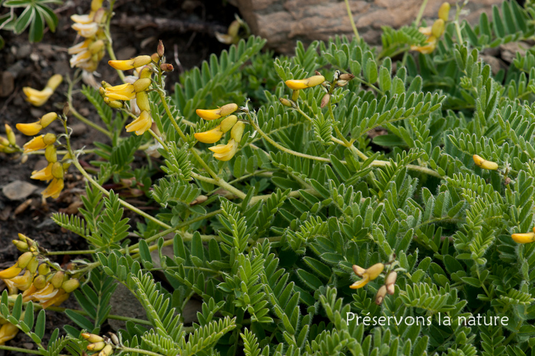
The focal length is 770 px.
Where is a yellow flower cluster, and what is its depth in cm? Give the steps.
Location: (49, 154)
Edge pixels: (36, 121), (57, 197)
Span in the image = sqrt((57 - 36)^2 + (197 - 121)^2) = 79 px
Physical span ≈ 2.7 cm
Distance from the camera = focal length * physical span / span in the image = 770 * 2.7 / 79 = 26.3 cm
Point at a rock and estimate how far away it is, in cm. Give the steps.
Location: (125, 306)
Edge pixels: (122, 284), (124, 327)
Span in the image = sqrt((124 - 122)^2 + (327 - 284)^2) = 43 px
Physical span ≈ 1.6 cm
Distance from the camera = focal length * physical span / span in the image = 770 * 1.6 / 43 = 28.7 cm
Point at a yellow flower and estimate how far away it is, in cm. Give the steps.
Location: (130, 62)
Edge pixels: (109, 65), (152, 60)
Span in the image = sqrt((152 - 109)^2 + (65 - 60)^2) = 43 px
Physical span ≈ 1.3 cm
Distance from the camera = focal length * physical span / span in the image = 770 * 1.3 / 43 = 23.3 cm
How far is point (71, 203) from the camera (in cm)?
31.4
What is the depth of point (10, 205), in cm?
31.4
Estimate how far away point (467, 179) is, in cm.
23.0
